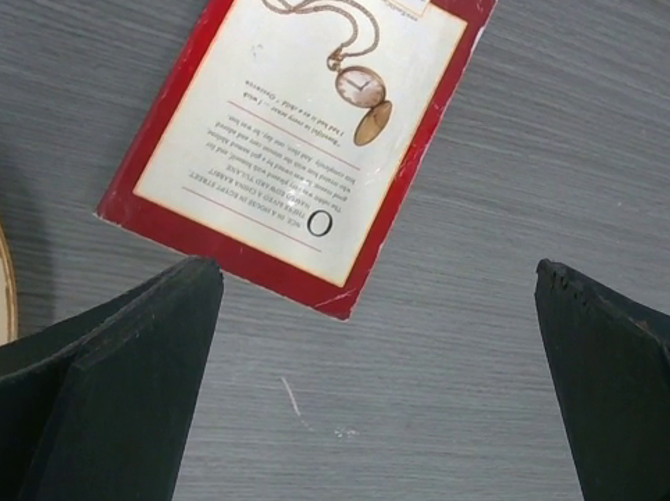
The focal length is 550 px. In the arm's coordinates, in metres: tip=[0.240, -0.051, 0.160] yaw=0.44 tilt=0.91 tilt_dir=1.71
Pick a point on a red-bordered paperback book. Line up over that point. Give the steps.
Red-bordered paperback book: pixel (306, 95)
Going straight down, the gripper lands at: (287, 233)
Error right in the picture ≈ 0.010 m
Error up in the picture ≈ 0.068 m
Picture right, in the arm's axes = (cos(yaw), sin(yaw)) = (cos(0.44), sin(0.44)) = (0.905, 0.426)
Picture up, in the arm's axes = (-sin(yaw), cos(yaw)) = (-0.426, 0.905)
Move = error right * picture right + error up * picture up = 0.010 * (0.905, 0.426) + 0.068 * (-0.426, 0.905) = (-0.020, 0.066) m
Goal = tip + move = (0.240, -0.051) + (-0.020, 0.066) = (0.220, 0.015) m
Distance to move = sqrt((-0.020)^2 + 0.066^2) = 0.069 m
Lined up already (within 0.02 m)? 0.069 >= 0.02, so no
